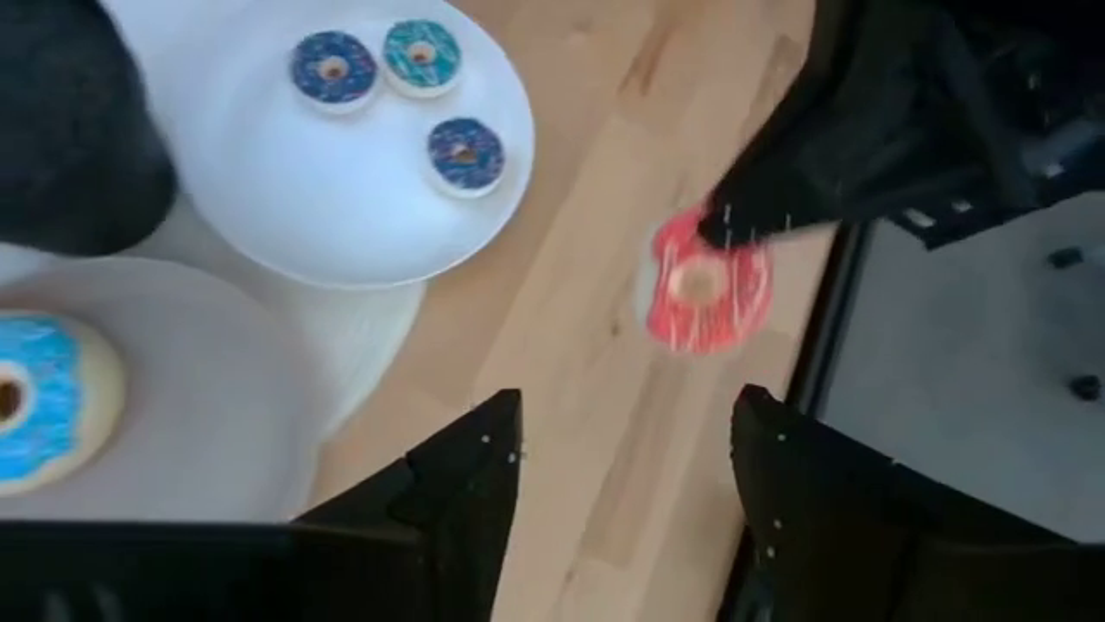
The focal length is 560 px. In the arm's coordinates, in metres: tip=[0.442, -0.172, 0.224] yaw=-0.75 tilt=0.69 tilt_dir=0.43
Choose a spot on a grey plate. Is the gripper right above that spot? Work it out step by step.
Grey plate: pixel (206, 398)
Spot straight below the gripper: (459, 455)
Offset right in the image ≈ -0.132 m
Offset up in the image ≈ 0.027 m
Image right, in the arm's axes = (cos(yaw), sin(yaw)) = (cos(-0.75), sin(-0.75)) = (0.732, -0.682)
Image up, in the arm's axes = (-sin(yaw), cos(yaw)) = (0.682, 0.732)
Move = offset right × image right + offset up × image up = -0.132 × (0.732, -0.682) + 0.027 × (0.682, 0.732) = (-0.078, 0.110) m
Goal = tip + move = (0.442, -0.172) + (-0.078, 0.110) = (0.364, -0.062) m
Length of the move = √((-0.078)² + 0.110²) = 0.135 m
Lined up (within 0.02 m)? 0.135 ≥ 0.02, so no
